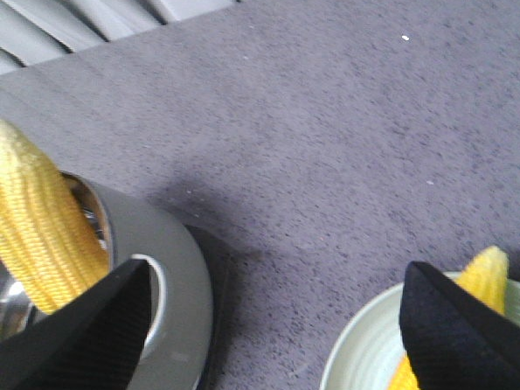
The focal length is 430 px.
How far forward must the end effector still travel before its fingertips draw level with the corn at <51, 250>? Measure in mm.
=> 197 mm
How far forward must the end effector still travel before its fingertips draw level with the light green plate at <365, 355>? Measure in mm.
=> 147 mm
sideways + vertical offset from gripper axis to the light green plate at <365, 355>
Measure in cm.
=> 6.3 cm right and 15.7 cm down
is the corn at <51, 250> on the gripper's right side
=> no
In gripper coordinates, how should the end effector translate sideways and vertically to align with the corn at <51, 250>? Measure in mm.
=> 174 mm left and 97 mm down
